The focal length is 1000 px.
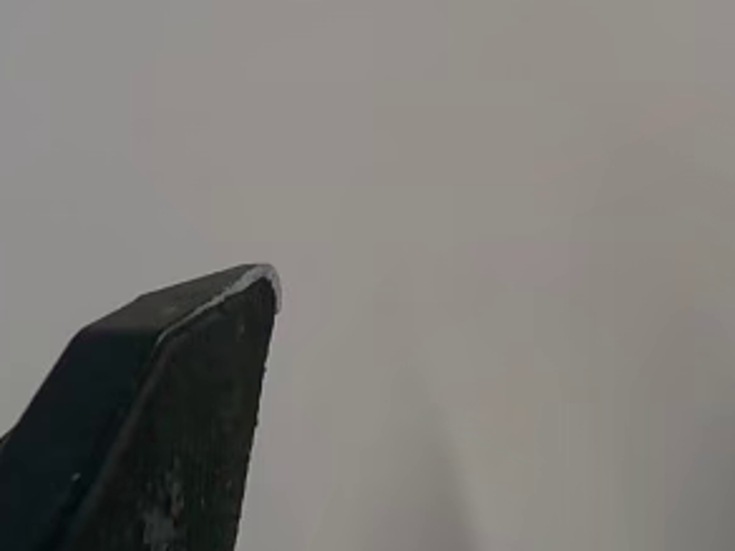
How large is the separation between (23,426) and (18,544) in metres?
0.01

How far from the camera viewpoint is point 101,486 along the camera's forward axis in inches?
2.57

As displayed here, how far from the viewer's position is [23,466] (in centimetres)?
6.6

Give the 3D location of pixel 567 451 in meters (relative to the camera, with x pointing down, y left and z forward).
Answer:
(0.024, -0.027, 0.137)

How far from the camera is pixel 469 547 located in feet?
0.43

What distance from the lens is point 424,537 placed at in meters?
0.14

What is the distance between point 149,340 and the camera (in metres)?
0.08

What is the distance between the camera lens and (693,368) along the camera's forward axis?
0.452 feet

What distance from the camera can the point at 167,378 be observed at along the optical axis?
0.07 meters

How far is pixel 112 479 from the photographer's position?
0.218 ft

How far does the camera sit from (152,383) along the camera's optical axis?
0.238ft

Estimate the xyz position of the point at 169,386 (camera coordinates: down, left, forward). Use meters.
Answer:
(0.008, 0.014, 0.075)

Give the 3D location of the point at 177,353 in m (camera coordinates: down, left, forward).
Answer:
(0.006, 0.014, 0.077)
